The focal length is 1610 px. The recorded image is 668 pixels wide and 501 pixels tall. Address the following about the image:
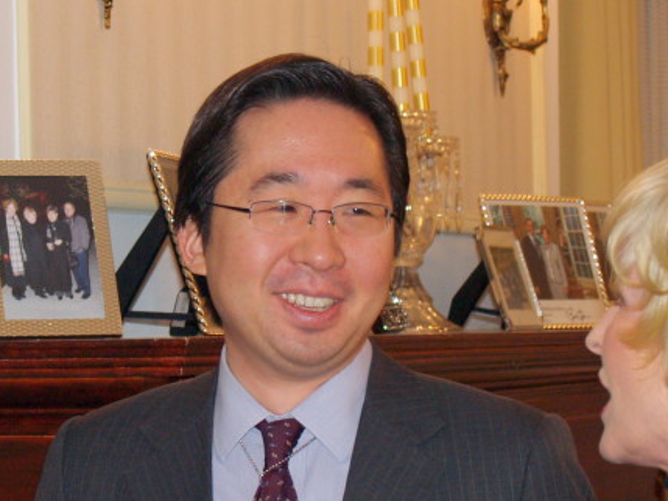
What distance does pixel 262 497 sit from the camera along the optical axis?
1.97 m

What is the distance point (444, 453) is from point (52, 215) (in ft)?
3.88

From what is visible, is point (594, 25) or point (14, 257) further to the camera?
point (594, 25)

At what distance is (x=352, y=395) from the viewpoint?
2.07 m

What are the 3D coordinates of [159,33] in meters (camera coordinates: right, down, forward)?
(-0.43, -0.53, 3.98)

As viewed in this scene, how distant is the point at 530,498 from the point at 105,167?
1.99 metres

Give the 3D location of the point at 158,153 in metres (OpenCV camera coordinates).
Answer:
(-0.35, -0.20, 3.25)

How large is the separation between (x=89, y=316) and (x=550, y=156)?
3501 millimetres

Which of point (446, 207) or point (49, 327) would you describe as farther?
point (446, 207)

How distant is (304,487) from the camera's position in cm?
201

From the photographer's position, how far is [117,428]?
213 centimetres

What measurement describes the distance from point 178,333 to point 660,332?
1.91 meters

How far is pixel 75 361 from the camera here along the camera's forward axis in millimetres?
2492

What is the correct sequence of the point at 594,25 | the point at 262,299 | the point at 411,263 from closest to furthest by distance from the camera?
the point at 262,299, the point at 411,263, the point at 594,25

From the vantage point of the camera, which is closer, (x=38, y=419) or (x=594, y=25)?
(x=38, y=419)

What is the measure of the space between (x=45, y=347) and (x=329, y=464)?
0.69 meters

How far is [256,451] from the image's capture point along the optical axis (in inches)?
80.5

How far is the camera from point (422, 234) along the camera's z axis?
12.4ft

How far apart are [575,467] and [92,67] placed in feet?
6.60

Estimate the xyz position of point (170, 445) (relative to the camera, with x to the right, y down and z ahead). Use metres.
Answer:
(-0.21, 0.25, 2.08)

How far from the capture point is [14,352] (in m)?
2.55

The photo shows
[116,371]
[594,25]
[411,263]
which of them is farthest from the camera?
[594,25]

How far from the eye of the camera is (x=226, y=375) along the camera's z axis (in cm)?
214
